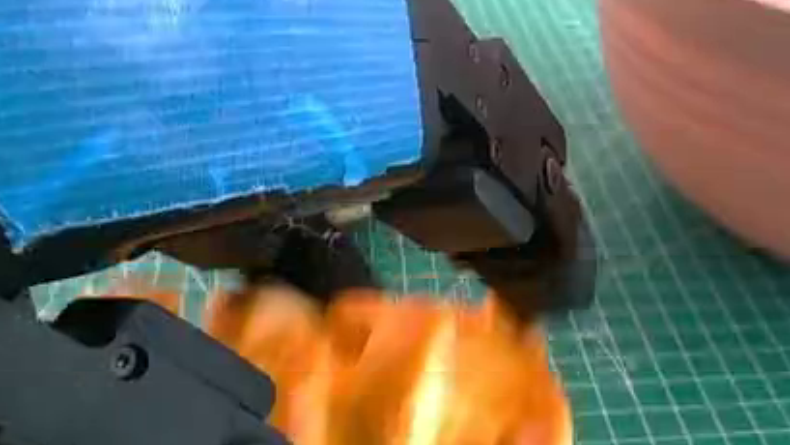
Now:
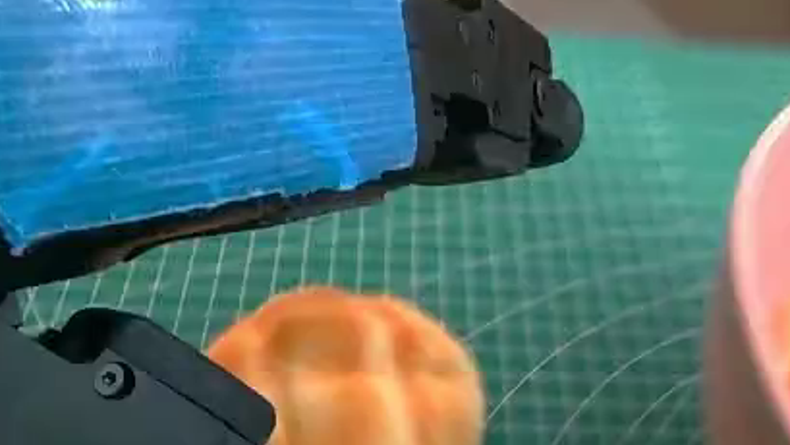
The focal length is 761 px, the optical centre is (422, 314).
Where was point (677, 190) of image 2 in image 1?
[587, 34]
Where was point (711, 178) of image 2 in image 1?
hidden
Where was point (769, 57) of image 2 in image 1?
out of view
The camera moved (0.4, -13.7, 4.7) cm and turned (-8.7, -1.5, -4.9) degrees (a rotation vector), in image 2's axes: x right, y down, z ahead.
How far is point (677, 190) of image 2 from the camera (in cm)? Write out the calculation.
Same point in image 1: (587, 34)
Lens distortion: small
With the camera's turn undone = (587, 34) rotated by (8.7, 1.5, 4.9) degrees = (651, -91)
Parallax in y = -91 − 190 = -281 px
Pixels from centre = -91 − 314 = -405 px
Depth = (focal length × move down − pixels from centre × move ahead) / parallax = (761 × (-13.7) − (-405) × 4.7) / (-281) = (-10425.7 − (-1903.5)) / (-281) = -8522.2 / (-281) = 30.3 cm
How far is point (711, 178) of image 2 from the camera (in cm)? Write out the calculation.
Same point in image 1: hidden, so can't triangulate
Depth by eye ≈ 30.8 cm
